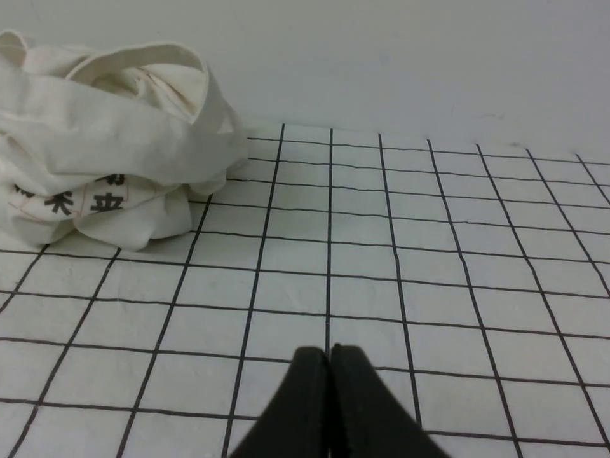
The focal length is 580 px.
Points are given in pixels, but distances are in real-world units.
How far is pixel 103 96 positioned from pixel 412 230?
0.247 metres

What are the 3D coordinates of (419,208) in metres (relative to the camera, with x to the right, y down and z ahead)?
(0.096, -0.017, 0.486)

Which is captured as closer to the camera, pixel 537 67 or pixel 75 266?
pixel 75 266

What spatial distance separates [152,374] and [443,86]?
0.400 m

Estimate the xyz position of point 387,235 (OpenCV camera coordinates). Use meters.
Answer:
(0.065, 0.005, 0.449)

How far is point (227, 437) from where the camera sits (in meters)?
0.290

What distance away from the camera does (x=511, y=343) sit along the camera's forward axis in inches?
14.23

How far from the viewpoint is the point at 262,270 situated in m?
0.401

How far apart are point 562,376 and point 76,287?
304mm

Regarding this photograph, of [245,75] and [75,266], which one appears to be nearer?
[75,266]

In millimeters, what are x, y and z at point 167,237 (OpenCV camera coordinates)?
(-100, 6, 421)

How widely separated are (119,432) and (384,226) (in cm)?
25.4

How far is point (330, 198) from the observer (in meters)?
0.487

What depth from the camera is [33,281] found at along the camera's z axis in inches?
14.62

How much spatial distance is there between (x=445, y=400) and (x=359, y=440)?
0.258m

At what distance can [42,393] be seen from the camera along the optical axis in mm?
302

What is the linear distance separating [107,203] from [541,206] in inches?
14.23

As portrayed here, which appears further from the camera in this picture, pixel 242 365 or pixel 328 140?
pixel 328 140

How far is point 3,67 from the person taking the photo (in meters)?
0.341

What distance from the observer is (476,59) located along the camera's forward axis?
21.68 inches

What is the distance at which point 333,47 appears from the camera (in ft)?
1.817
